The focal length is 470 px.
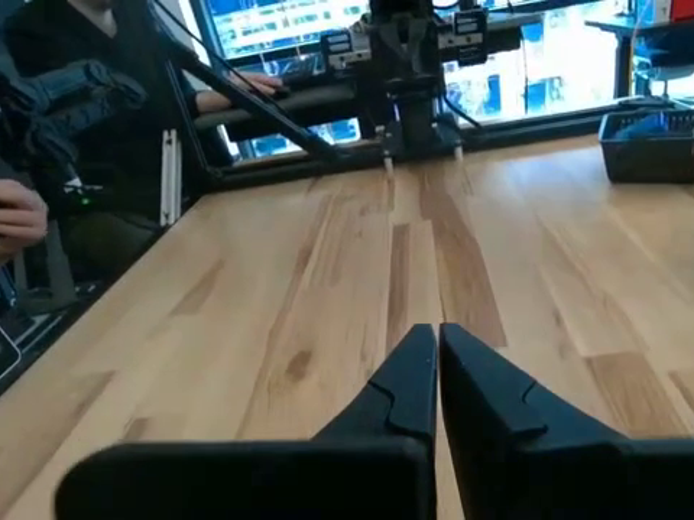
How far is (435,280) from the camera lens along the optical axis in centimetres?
41.0

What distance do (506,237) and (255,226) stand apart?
0.323 meters

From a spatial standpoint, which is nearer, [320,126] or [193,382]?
[193,382]

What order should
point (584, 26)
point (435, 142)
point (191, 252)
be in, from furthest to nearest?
point (584, 26) > point (435, 142) > point (191, 252)

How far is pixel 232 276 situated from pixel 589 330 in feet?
1.148

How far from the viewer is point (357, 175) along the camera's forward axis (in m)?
0.711

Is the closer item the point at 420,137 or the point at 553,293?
the point at 553,293

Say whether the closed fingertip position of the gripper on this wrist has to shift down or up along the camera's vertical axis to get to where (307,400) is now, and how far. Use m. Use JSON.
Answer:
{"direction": "down", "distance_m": 0.075}

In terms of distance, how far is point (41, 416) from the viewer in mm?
369

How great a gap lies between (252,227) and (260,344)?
0.847 ft

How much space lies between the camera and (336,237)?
1.755 ft

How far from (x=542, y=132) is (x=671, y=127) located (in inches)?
7.95

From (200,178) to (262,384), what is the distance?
51.2 cm

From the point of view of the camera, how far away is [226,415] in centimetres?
32.4

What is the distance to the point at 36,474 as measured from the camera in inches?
12.48

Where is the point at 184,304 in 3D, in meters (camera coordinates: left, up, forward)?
(0.157, -0.043, 0.475)

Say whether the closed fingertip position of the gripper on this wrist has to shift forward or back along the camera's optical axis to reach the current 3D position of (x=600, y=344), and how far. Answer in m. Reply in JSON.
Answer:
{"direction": "forward", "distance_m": 0.188}

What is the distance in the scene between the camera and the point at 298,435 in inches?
11.51

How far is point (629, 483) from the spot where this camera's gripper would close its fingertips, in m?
0.074

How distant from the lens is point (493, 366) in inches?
3.11

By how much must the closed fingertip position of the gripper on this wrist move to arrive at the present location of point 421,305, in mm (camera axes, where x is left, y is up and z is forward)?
(-39, -19, 275)

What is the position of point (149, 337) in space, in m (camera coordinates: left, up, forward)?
(0.173, -0.069, 0.435)

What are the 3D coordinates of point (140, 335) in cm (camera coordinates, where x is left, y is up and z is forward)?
(18.3, -6.8, 44.1)

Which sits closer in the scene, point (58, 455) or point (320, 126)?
point (58, 455)

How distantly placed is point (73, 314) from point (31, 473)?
0.707 feet

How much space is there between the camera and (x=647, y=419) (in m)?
0.238

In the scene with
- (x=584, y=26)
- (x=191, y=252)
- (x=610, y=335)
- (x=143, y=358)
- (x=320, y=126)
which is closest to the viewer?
(x=610, y=335)
